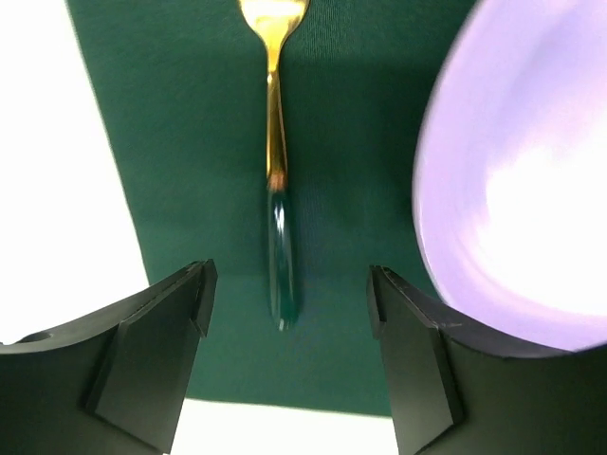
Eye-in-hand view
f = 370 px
Locate the lilac plate and estimate the distance from the camera (cm). -> (512,190), 14.2 centimeters
Give a pixel on the fork, and its distance along the optical axis in cm. -> (275,180), 14.9 centimeters
